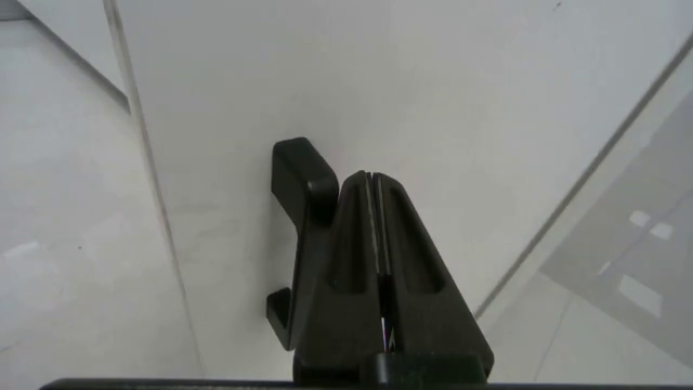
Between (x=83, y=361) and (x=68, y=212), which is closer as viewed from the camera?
(x=83, y=361)

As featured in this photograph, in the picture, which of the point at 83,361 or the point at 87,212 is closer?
the point at 83,361

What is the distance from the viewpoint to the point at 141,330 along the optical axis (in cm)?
71.5

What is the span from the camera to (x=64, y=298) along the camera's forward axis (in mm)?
741

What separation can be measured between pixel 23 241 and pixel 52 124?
1.708 ft

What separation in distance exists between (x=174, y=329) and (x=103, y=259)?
0.27 metres

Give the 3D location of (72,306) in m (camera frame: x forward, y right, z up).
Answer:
(0.732, -0.573, -0.237)

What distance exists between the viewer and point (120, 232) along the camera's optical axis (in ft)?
2.95

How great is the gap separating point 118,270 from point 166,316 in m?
0.18

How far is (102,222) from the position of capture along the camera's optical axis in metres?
0.91

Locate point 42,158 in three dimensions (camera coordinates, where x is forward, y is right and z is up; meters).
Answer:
(1.049, -0.908, 0.103)

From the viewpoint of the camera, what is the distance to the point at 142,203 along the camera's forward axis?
98.4cm

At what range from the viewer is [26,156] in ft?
3.43

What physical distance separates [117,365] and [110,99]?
107.5 cm

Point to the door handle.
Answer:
(295,206)

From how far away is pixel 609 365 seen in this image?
0.82 m

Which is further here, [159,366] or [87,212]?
[87,212]

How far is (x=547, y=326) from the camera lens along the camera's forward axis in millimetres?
883
